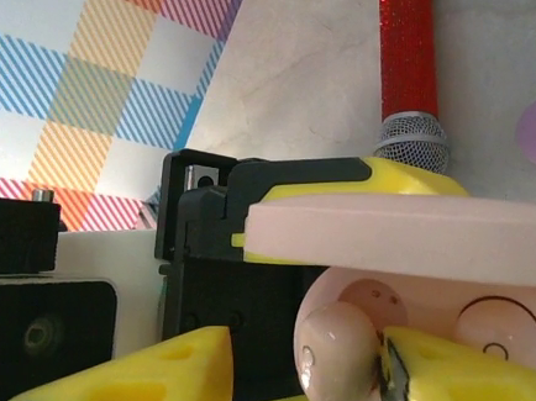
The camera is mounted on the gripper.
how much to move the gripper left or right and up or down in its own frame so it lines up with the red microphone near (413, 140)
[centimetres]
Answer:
right: 7.0 cm / down: 4.7 cm
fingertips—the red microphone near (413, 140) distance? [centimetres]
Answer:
23.4 cm
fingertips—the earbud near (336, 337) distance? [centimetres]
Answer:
0.7 cm
